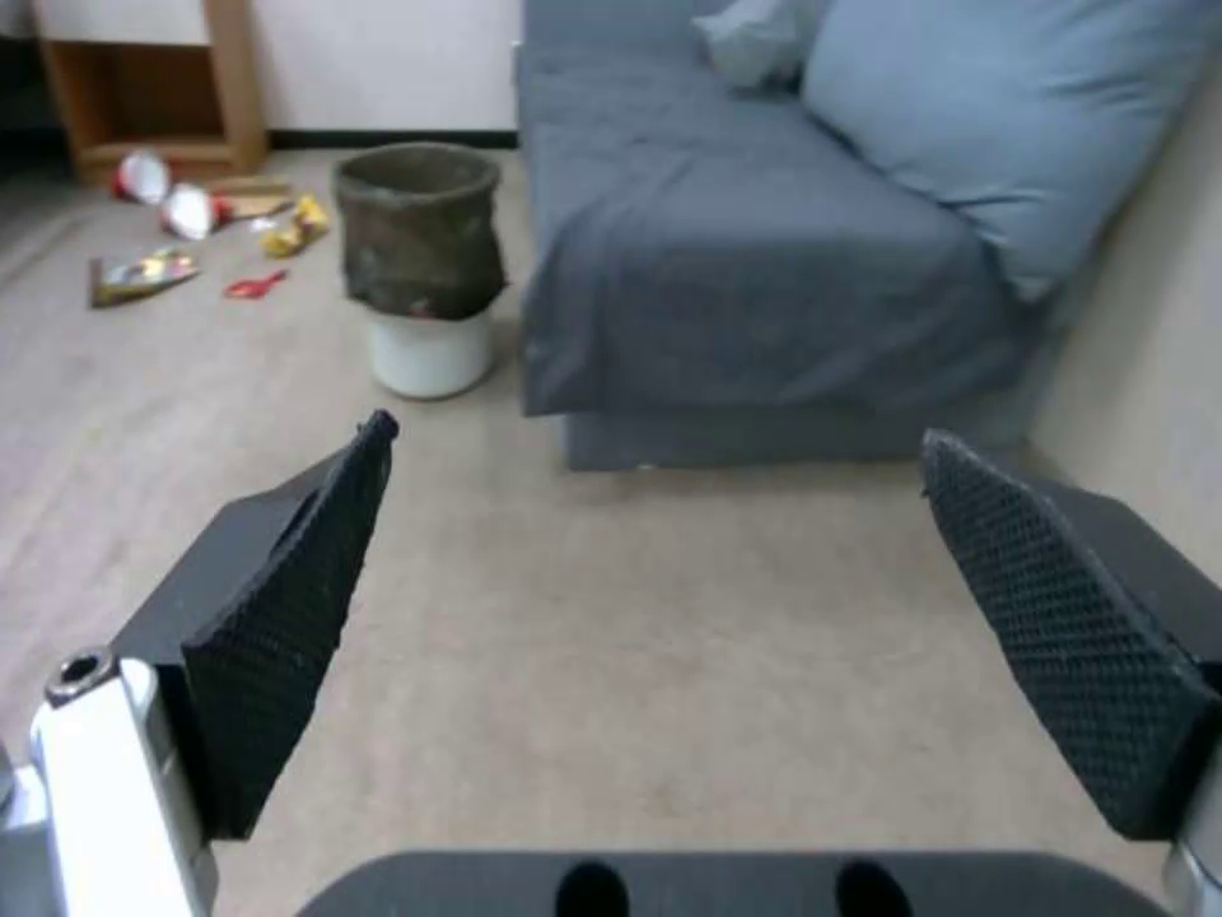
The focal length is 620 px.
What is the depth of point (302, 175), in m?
1.77
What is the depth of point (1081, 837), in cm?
55.2
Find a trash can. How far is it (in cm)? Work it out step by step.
Location: (421, 252)
Opposite edges: (344, 274), (502, 266)
Size in the image = √((502 − 344)² + (274 − 266)²) = 158 px
Real size ≈ 23.3 cm
Depth = focal length × real size ÷ size in the image = 620 × 23.3 ÷ 158 = 91.4 cm
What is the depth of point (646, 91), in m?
1.26
